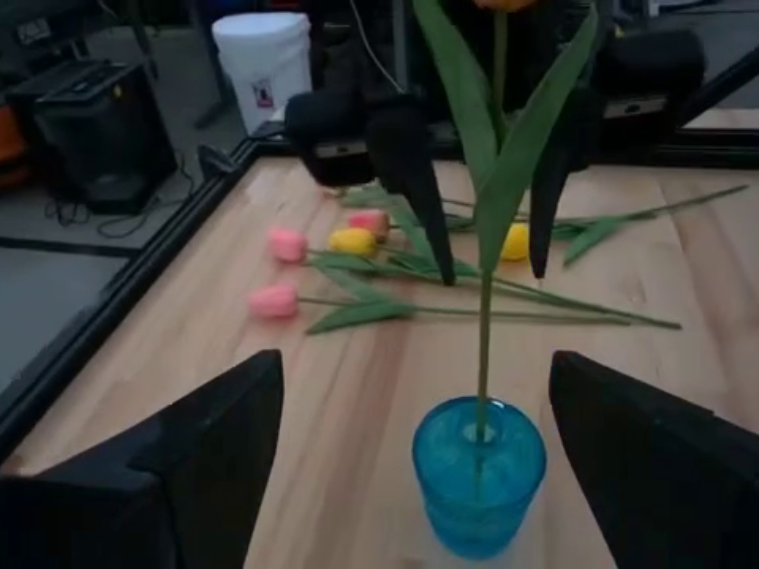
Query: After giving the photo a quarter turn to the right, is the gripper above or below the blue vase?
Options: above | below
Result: above
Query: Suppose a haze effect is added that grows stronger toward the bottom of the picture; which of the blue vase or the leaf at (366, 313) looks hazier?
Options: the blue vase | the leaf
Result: the blue vase
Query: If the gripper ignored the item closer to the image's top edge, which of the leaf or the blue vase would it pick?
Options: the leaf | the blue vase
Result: the blue vase
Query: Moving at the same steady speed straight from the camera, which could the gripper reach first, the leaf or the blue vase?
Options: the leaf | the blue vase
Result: the blue vase
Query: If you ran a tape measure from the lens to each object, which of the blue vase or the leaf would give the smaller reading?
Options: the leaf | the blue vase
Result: the blue vase
